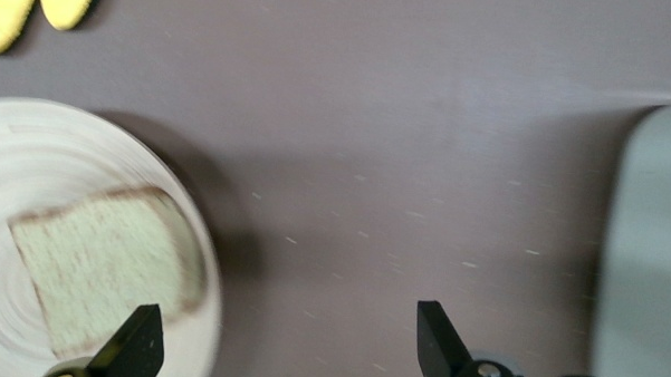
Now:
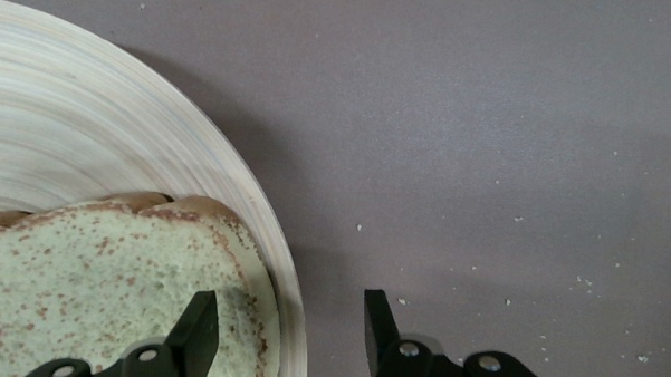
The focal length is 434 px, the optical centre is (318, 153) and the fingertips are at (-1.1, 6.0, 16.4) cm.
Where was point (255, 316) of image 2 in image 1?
[178, 245]
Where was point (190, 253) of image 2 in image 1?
[141, 216]
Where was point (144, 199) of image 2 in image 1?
[119, 191]
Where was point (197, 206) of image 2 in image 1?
[141, 191]
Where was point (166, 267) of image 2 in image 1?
[132, 226]
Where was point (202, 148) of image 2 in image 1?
[143, 161]
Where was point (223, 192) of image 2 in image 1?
[157, 181]
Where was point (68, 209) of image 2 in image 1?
[79, 202]
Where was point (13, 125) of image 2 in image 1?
[47, 164]
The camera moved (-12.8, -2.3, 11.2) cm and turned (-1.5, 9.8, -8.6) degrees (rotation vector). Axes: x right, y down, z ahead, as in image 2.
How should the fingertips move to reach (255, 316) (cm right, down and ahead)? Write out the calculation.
Same point in image 1: (178, 245)
Lens distortion: small
Corrected for the turn = (178, 245) rotated by (1.5, -9.8, 8.6) degrees = (79, 210)
Disparity in x = 79 - 255 = -176 px
Pixels from centre = 79 - 318 = -239 px
Depth = (focal length × move right - pixels from centre × move ahead) / disparity = (434 × (-12.8) - (-239) × 11.2) / (-176) = (-5555.2 - (-2676.8)) / (-176) = -2878.4 / (-176) = 16.4 cm
Right of the camera = (x - centre x) × depth / focal length = (255 - 318) × 16.4 / 434 = -2.4 cm
Down from the camera = (y - centre y) × depth / focal length = (316 - 153) × 16.4 / 434 = 6.2 cm
Offset = (right, down, depth) - fingertips = (-2.4, 6.2, 16.4) - (-1.1, 6.0, 16.4) = (-1.3, 0.2, 0.0) cm
Between the fingers? yes
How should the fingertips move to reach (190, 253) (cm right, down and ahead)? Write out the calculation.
Same point in image 1: (141, 216)
Lens distortion: small
Corrected for the turn = (141, 216) rotated by (1.5, -9.8, 8.6) degrees = (40, 174)
Disparity in x = 40 - 190 = -150 px
Pixels from centre = 40 - 318 = -278 px
Depth = (focal length × move right - pixels from centre × move ahead) / disparity = (434 × (-12.8) - (-278) × 11.2) / (-150) = (-5555.2 - (-3113.6)) / (-150) = -2441.6 / (-150) = 16.3 cm
Right of the camera = (x - centre x) × depth / focal length = (190 - 318) × 16.3 / 434 = -4.8 cm
Down from the camera = (y - centre y) × depth / focal length = (253 - 153) × 16.3 / 434 = 3.8 cm
Offset = (right, down, depth) - fingertips = (-4.8, 3.8, 16.3) - (-1.1, 6.0, 16.4) = (-3.7, -2.2, -0.1) cm
Between the fingers? no
